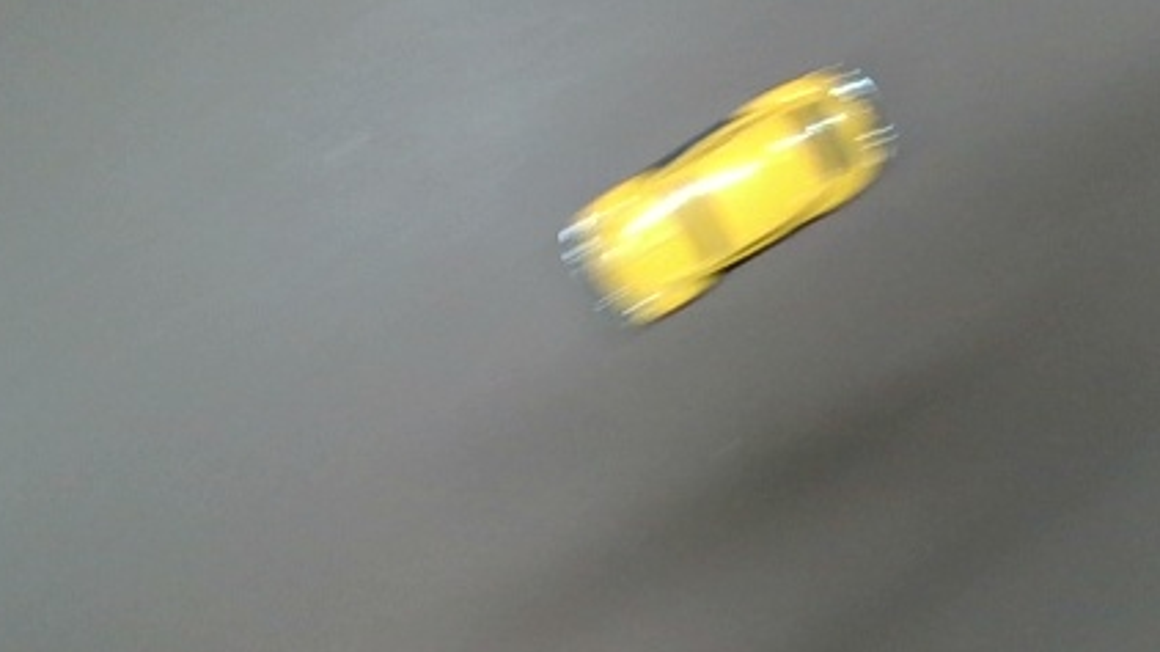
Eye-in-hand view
### How wide should I open the fingers to get around the car? Roughly is fine. Reply in plain English.
44 mm

### From end to end, how long is the car? Roughly is fine. Reply in plain English.
Maybe 124 mm.

### Checking: how far is the car from my camera right now? Roughly is fine. Reply in plain English.
Looks like 365 mm.

